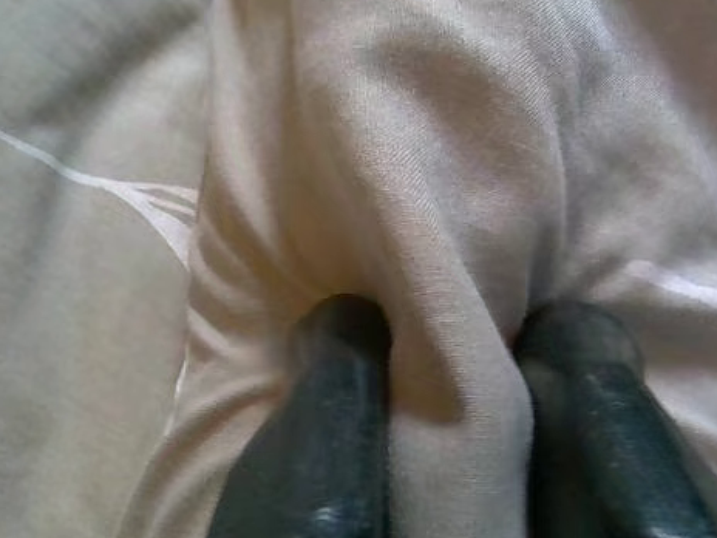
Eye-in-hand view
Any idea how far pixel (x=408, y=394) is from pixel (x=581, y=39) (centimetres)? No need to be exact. 6 cm
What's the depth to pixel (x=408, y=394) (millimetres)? 70 mm
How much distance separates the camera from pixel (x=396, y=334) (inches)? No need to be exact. 3 in
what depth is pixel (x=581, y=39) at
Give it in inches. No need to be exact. 3 in
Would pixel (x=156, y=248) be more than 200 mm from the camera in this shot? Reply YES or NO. NO
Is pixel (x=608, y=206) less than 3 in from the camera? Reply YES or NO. NO
